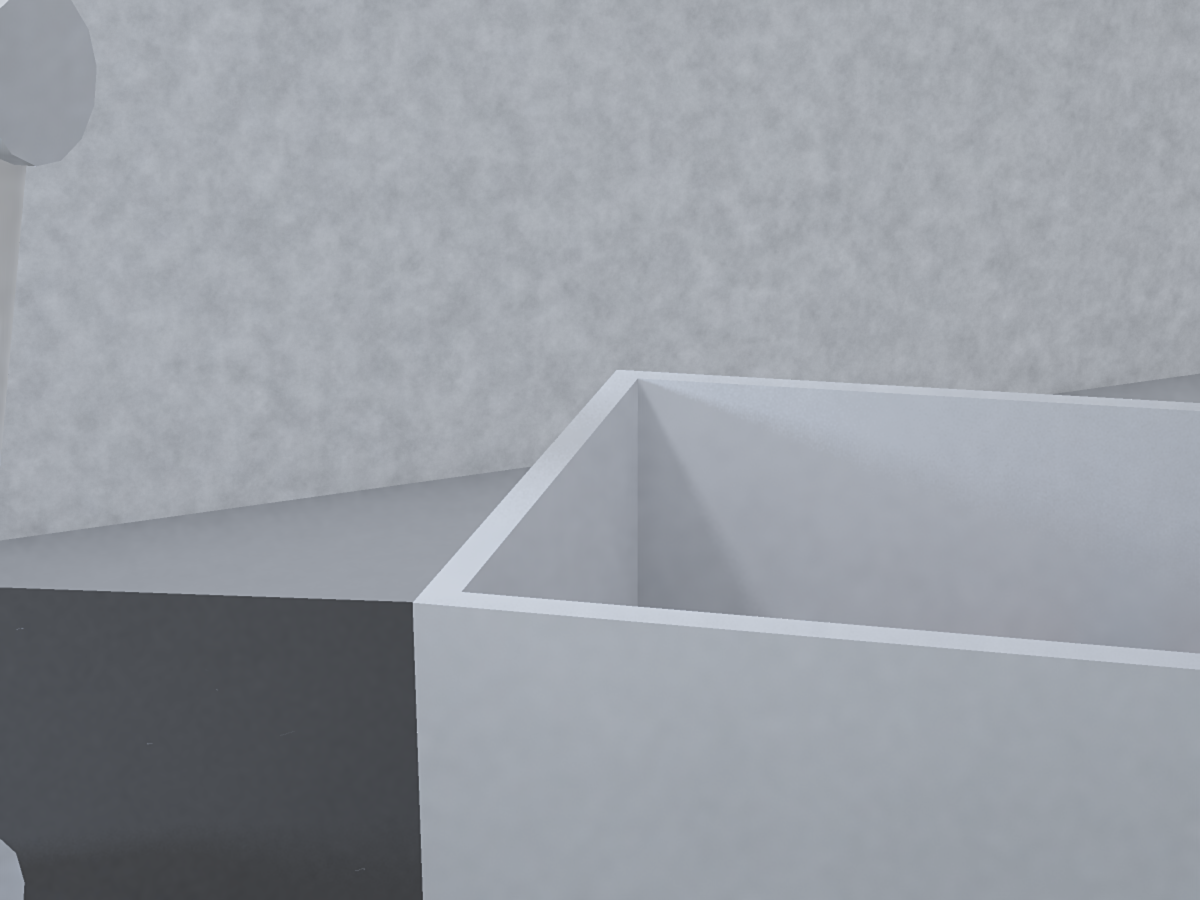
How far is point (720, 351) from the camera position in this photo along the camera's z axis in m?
4.68

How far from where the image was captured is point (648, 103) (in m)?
4.44

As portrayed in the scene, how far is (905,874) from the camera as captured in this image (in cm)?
66.1

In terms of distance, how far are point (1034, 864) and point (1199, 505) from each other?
0.29 meters

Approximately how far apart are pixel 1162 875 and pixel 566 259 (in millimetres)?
3869

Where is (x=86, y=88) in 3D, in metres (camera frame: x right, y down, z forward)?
(-0.172, -0.121, 0.686)

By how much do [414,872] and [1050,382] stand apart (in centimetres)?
433.5

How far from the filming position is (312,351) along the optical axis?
4.28 metres

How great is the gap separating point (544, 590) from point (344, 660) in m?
0.42

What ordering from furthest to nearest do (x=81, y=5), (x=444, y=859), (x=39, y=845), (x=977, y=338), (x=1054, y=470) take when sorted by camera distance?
(x=977, y=338)
(x=81, y=5)
(x=39, y=845)
(x=1054, y=470)
(x=444, y=859)

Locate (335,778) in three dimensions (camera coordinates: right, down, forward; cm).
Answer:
(-13.4, 16.7, 104.0)

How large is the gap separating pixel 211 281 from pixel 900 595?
11.053 feet

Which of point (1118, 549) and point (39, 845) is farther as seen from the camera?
point (39, 845)

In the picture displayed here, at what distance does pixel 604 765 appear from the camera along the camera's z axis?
0.68 meters

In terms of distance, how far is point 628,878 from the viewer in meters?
0.69

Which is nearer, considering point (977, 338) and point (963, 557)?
point (963, 557)

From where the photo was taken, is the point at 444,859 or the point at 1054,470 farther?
the point at 1054,470

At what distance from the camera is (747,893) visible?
67.7 cm

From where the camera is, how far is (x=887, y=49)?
464.7 cm

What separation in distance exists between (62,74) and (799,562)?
1.381 feet

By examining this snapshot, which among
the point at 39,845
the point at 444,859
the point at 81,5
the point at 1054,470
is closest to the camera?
the point at 444,859

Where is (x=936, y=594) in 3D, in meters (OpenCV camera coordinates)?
(0.154, 0.066, 0.935)

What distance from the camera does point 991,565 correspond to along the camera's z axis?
36.40 inches
